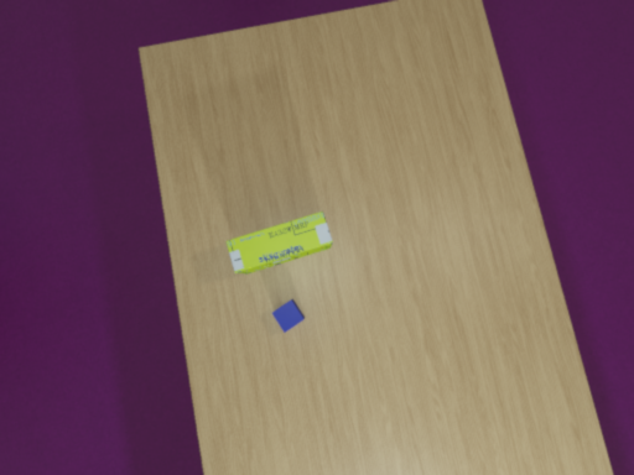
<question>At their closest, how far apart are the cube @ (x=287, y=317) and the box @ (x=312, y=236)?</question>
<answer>7 cm</answer>
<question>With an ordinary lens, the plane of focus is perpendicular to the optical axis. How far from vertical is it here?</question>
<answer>83°</answer>
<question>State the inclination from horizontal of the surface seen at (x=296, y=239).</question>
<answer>0°</answer>
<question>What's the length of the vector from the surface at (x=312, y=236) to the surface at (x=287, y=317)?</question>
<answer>16 cm</answer>
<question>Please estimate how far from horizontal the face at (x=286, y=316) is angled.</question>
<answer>0°</answer>
